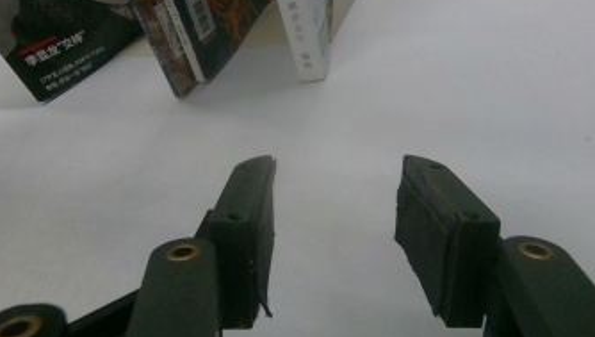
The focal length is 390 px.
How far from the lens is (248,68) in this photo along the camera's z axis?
10.90 inches

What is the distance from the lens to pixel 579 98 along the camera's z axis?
0.18 meters

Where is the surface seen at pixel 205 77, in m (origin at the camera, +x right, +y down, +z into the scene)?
(-0.062, -0.062, 0.262)

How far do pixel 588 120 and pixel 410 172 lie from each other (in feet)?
0.43

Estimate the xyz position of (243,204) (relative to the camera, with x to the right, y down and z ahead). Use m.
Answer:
(-0.011, 0.007, 0.080)

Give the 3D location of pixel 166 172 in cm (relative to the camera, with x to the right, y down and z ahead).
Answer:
(-7.4, 0.2, 22.1)

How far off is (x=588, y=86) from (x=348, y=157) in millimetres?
122

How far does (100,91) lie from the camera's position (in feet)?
1.03

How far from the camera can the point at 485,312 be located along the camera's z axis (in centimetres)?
7.4

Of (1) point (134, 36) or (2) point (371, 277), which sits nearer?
(2) point (371, 277)

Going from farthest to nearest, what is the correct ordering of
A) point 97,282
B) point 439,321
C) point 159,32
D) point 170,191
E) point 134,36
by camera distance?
point 134,36, point 159,32, point 170,191, point 97,282, point 439,321

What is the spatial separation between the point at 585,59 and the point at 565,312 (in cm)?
19.9

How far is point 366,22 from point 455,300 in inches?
9.69

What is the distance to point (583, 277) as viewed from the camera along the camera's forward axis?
61 millimetres

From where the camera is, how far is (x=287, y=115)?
22.9 centimetres

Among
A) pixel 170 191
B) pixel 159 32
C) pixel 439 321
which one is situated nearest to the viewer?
pixel 439 321

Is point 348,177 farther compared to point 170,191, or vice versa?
point 170,191

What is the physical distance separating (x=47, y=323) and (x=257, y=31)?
292 millimetres

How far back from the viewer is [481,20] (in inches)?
9.70

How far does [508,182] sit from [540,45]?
0.10 metres

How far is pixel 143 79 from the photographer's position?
0.31 m

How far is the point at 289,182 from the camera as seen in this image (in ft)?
0.63

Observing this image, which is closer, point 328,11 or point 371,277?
point 371,277
